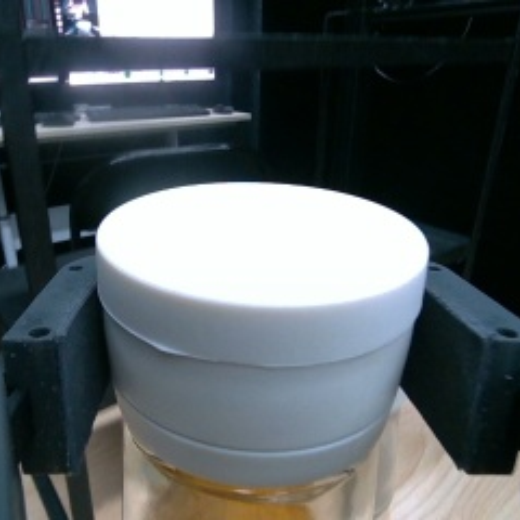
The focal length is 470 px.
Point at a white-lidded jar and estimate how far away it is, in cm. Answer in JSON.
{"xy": [261, 276], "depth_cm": 6.5}
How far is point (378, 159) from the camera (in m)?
1.491
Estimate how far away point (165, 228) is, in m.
0.082
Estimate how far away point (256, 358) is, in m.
0.062
